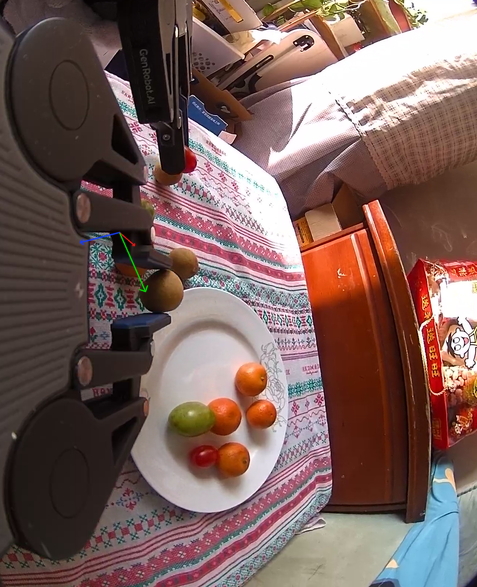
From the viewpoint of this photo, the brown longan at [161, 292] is 13.7 cm away.
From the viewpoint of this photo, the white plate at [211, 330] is 25.6 cm away.
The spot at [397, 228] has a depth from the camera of 74.6 cm.
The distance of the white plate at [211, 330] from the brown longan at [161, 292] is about 12.5 cm.
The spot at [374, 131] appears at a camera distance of 47.3 cm.
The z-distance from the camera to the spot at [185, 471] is 18.2 cm.
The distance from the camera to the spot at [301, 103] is 53.9 cm.
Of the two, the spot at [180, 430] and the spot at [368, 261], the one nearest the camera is the spot at [180, 430].
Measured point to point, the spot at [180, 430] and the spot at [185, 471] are 4.3 cm apart.
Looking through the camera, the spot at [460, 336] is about 41.1 cm away.
